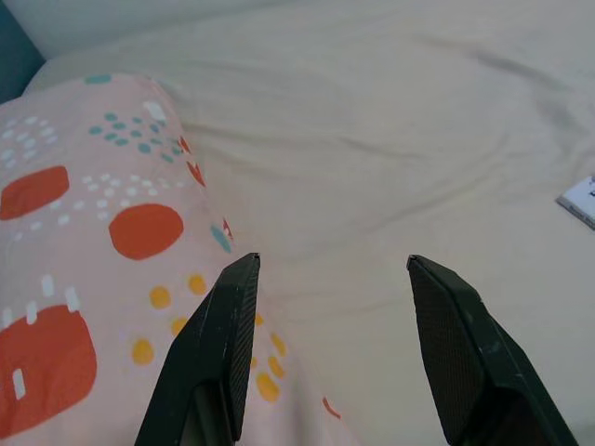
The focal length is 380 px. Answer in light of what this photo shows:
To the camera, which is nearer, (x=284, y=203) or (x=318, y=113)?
(x=284, y=203)

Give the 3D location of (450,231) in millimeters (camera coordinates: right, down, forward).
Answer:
(180, 16, 429)

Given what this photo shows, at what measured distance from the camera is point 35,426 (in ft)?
0.680

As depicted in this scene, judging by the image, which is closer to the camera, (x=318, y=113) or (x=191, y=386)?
(x=191, y=386)

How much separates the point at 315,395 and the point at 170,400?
0.656 ft

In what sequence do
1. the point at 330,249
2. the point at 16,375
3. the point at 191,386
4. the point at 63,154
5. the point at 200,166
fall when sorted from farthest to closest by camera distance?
the point at 200,166 → the point at 330,249 → the point at 63,154 → the point at 16,375 → the point at 191,386

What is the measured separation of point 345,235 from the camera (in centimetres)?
44.6

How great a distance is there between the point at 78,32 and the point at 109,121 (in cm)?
63.4

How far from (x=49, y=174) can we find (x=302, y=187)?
0.283m

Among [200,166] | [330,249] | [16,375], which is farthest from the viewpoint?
[200,166]

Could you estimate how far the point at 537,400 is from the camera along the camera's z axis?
2.46 inches

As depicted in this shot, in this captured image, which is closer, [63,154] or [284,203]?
[63,154]

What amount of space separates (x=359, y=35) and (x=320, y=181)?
42.5cm

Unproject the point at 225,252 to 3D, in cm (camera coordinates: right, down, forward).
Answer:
(-5.8, 2.9, 31.6)

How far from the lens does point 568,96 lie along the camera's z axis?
1.757 feet

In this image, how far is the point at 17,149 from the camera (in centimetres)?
38.6

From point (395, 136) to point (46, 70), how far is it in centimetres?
81.5

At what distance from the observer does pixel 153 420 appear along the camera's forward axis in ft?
0.198

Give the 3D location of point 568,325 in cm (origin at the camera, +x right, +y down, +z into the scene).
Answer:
(25.8, 10.2, 34.8)

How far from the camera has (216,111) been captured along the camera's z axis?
638mm

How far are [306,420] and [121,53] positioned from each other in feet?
2.935

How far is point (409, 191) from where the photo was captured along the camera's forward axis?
0.473 metres

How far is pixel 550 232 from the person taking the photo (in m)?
0.409
